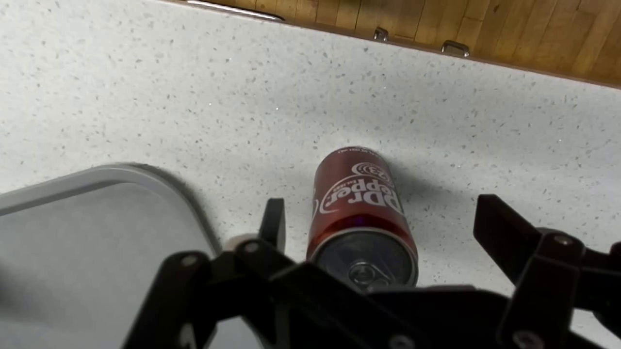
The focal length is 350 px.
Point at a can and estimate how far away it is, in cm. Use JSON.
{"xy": [361, 243], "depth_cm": 16.7}
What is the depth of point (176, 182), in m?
0.28
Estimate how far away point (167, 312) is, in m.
0.08
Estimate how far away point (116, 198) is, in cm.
28.3
